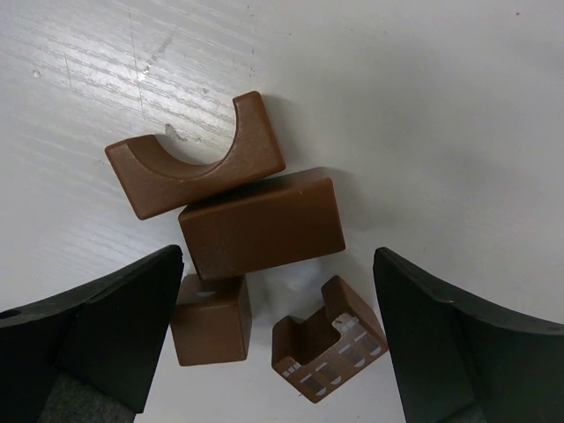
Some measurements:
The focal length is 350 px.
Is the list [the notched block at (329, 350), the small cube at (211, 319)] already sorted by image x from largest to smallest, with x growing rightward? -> Yes.
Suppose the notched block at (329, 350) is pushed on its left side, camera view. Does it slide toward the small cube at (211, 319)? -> No.
